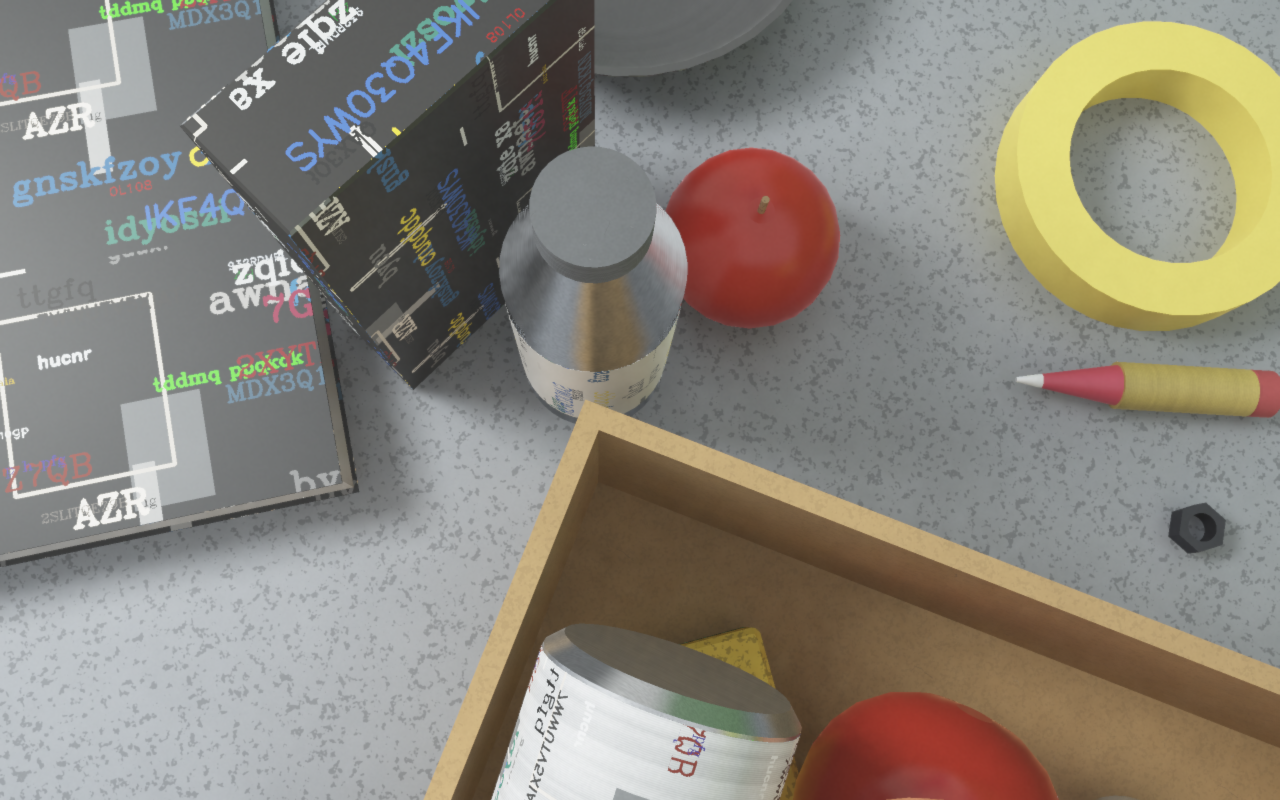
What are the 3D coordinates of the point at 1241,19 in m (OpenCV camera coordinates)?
(0.243, -0.153, 0.463)

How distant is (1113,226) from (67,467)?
39.0 cm

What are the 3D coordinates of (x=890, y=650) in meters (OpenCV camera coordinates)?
(0.089, 0.089, 0.408)

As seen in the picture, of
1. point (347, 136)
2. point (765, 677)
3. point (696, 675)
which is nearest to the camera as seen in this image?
point (347, 136)

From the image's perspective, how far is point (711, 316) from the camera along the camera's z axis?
1.319ft

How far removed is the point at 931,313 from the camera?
17.12 inches

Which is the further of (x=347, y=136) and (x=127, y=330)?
(x=127, y=330)

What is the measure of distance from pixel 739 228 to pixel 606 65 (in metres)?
0.09

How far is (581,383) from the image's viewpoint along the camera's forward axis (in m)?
0.35

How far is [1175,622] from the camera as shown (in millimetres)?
416

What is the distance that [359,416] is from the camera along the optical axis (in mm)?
419

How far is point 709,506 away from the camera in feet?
1.19

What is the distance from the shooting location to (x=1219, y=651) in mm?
296

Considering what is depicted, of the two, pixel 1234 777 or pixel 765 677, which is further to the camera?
pixel 1234 777

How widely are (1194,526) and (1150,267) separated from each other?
97 millimetres

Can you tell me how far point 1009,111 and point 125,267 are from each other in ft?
1.10

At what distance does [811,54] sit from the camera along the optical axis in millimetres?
453

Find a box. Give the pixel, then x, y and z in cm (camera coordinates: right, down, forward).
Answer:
(405, 153), at (-5.4, -5.7, 26.5)
